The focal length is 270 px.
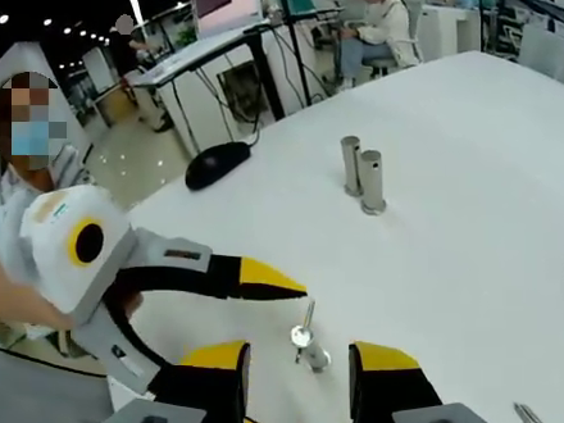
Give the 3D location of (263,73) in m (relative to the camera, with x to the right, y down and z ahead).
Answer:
(-0.054, -0.388, 0.692)

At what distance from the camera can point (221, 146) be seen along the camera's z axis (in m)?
0.40

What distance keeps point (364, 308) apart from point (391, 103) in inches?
15.09

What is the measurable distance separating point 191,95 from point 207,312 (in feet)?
3.89

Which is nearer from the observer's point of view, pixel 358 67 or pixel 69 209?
pixel 69 209

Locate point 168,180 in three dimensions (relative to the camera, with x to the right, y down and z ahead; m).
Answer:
(-0.922, -0.263, 2.063)

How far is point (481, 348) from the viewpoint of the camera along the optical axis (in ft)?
0.47

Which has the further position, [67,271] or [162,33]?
[162,33]

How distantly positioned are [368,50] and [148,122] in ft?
9.70

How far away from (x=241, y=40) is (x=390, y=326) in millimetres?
507

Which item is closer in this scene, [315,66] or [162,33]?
[315,66]

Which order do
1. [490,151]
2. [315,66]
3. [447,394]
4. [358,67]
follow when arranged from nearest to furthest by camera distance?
[447,394], [490,151], [358,67], [315,66]

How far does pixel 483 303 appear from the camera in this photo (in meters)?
0.17

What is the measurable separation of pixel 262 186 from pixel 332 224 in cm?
11.9

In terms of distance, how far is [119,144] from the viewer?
3387 millimetres

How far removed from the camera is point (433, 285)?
0.634 feet

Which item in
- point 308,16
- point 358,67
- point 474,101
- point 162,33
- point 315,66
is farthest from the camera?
point 162,33

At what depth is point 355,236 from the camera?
253 millimetres

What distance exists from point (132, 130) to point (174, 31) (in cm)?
209.1

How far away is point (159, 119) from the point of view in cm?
309.2

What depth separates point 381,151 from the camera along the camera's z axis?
33.7 centimetres

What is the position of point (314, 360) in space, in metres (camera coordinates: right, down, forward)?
(0.022, 0.102, 0.164)

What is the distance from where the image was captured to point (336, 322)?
19.8cm
